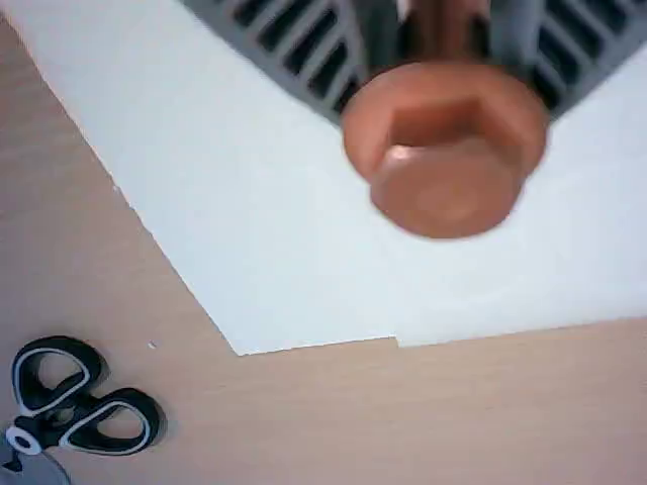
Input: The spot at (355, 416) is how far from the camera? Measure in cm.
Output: Roughly 26.3 cm
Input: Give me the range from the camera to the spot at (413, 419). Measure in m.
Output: Roughly 0.264 m
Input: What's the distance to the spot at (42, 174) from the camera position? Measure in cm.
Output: Roughly 20.5 cm
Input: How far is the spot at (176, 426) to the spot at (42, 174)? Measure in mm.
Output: Roughly 154 mm
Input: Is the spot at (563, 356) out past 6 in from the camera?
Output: Yes
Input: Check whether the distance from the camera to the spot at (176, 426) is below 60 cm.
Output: Yes
